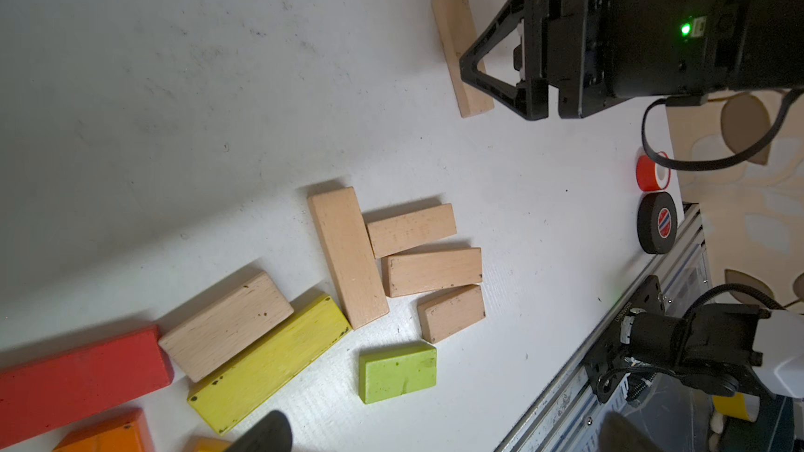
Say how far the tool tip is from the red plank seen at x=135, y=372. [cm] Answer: approx 16.6 centimetres
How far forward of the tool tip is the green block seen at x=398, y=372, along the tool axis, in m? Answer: Something like 0.108 metres.
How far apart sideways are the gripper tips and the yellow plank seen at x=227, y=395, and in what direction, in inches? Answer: Around 4.9 inches left.
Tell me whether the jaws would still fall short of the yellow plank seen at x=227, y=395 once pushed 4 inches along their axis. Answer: No
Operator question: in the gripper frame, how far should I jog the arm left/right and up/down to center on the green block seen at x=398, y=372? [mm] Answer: Move the gripper 35 millimetres left and 93 millimetres down.
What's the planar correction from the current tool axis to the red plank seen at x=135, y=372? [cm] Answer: The alignment correction needed for the red plank seen at x=135, y=372 in the gripper's own frame is 15.4 centimetres left and 3.2 centimetres down.
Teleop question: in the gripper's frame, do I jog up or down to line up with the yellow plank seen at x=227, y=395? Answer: You'd move down.
